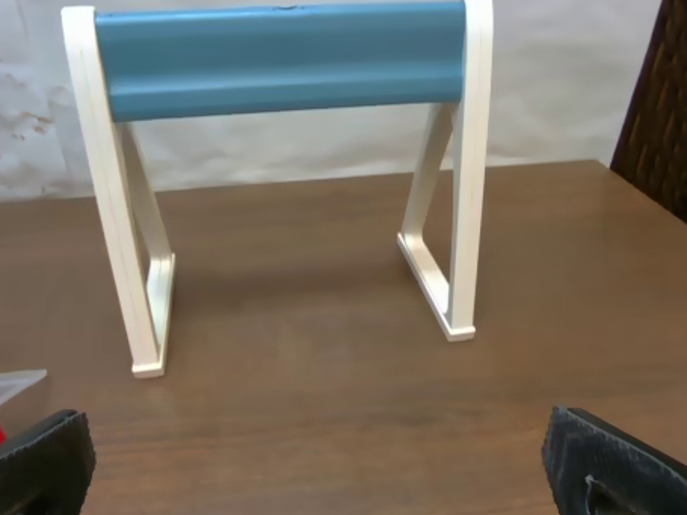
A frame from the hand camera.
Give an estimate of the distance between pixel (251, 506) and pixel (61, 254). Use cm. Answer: 39.1 centimetres
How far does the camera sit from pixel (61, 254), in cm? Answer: 56.0 centimetres
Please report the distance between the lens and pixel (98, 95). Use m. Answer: 0.329 metres
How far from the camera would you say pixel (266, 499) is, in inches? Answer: 13.4 inches
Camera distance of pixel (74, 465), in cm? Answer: 9.4 centimetres
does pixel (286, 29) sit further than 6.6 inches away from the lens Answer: yes
